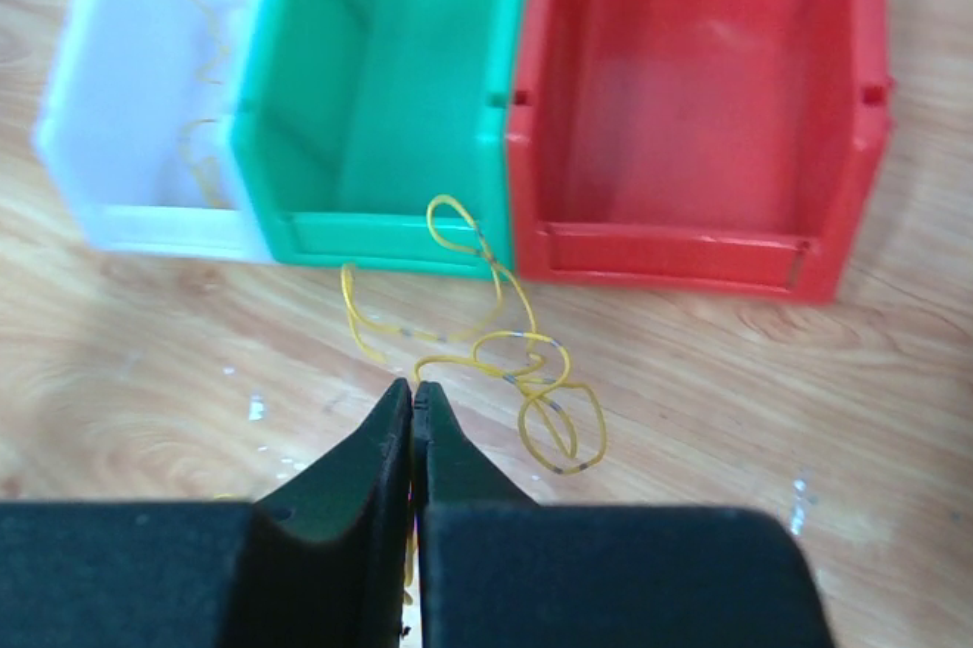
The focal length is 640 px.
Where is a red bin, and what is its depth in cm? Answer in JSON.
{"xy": [699, 121], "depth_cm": 28.8}
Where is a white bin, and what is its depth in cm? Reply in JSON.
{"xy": [130, 92], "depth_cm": 35.4}
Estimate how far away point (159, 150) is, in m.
0.381
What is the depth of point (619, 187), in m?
0.292
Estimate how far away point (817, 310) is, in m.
0.259
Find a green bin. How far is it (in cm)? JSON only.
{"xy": [369, 133], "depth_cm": 34.4}
